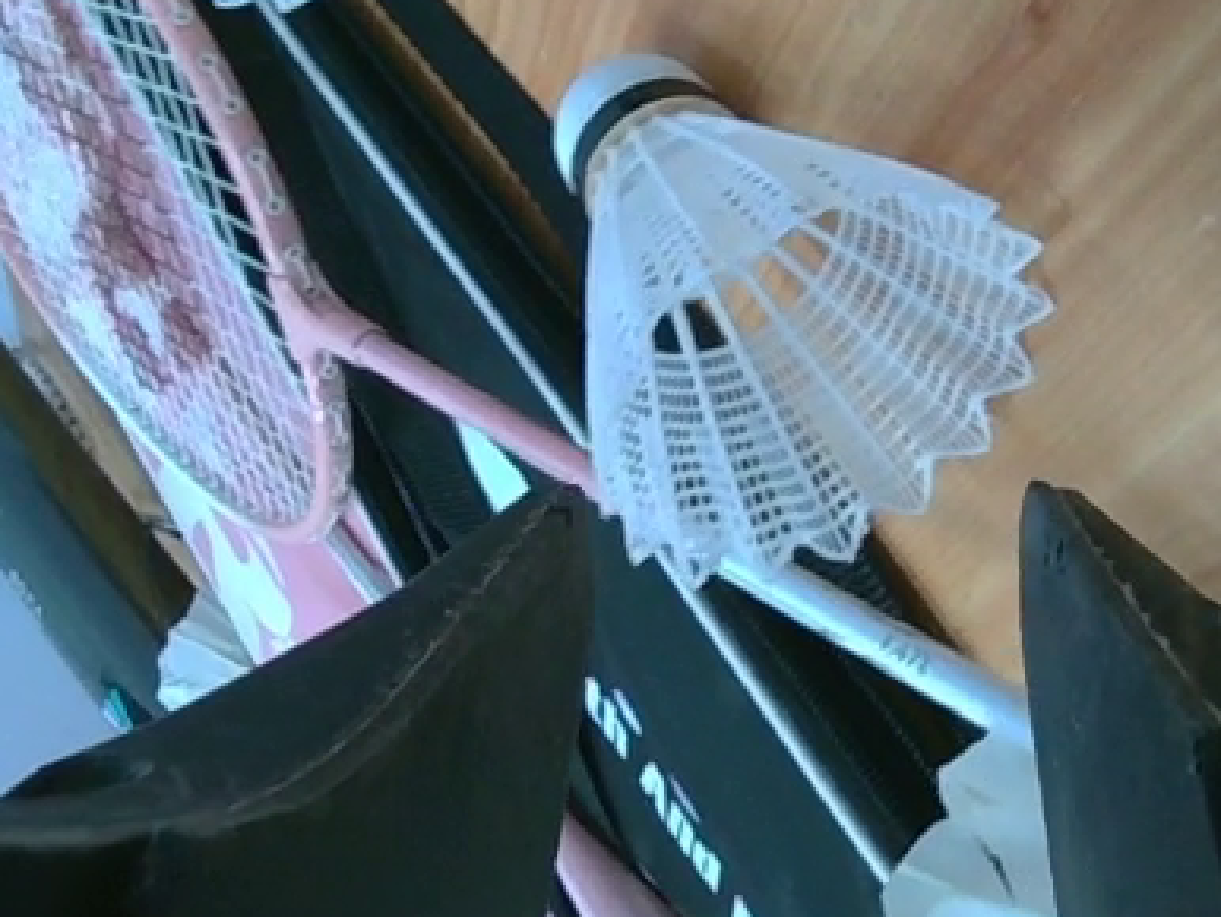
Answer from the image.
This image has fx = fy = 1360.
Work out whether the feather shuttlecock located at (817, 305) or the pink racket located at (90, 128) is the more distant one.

The pink racket, I'd say.

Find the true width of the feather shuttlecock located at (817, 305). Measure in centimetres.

Roughly 6.0 centimetres.

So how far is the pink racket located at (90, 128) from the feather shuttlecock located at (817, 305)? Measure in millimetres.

approx 253 millimetres

